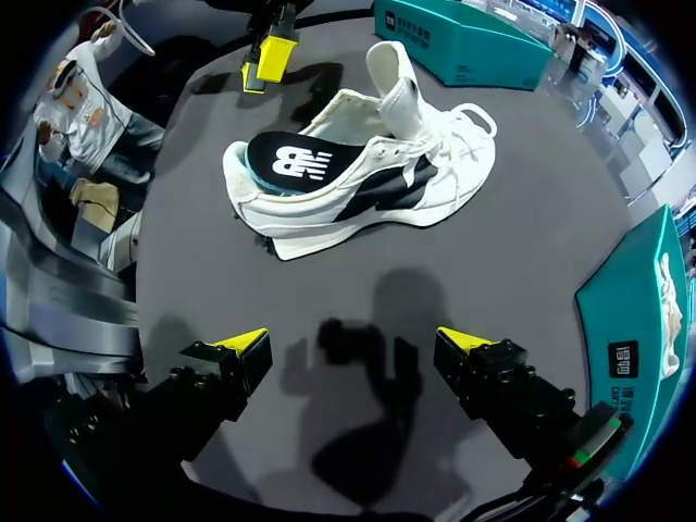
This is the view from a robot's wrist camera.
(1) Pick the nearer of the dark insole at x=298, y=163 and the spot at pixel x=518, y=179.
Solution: The dark insole at x=298, y=163 is the nearer one.
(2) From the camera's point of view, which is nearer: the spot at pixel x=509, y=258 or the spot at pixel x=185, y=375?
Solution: Should be the spot at pixel x=185, y=375.
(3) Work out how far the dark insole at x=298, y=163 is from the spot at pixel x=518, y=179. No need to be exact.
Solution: Around 289 millimeters.
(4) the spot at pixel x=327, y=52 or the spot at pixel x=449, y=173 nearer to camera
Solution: Pretty sure it's the spot at pixel x=449, y=173.
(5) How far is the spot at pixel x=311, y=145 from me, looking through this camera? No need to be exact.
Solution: Approximately 180 millimeters.
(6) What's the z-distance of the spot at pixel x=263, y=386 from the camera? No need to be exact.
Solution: 197 millimeters or so.
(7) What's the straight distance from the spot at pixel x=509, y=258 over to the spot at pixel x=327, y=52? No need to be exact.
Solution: I get 580 millimeters.
